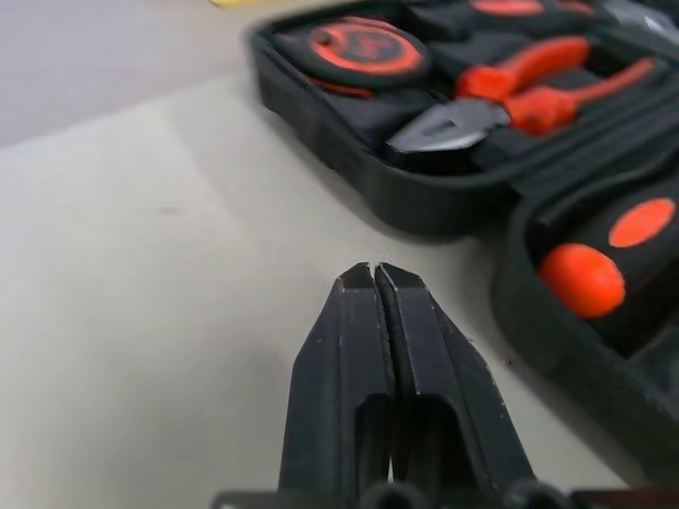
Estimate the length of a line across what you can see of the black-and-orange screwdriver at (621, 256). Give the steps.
True span ≈ 3.4 cm
Opposite edges: (601, 210), (649, 316)
Span in the image = √((649 − 601)² + (316 − 210)²) = 116 px
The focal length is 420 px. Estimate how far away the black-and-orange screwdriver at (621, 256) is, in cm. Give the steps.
Distance from the camera = focal length × true span / span in the image = 420 × 3.4 / 116 = 12.3 cm
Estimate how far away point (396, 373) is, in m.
0.063
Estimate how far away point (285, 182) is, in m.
0.166
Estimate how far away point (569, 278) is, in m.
0.116
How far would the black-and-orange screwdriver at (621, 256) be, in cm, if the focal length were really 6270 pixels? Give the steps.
Distance from the camera = focal length × true span / span in the image = 6270 × 3.4 / 116 = 183.8 cm
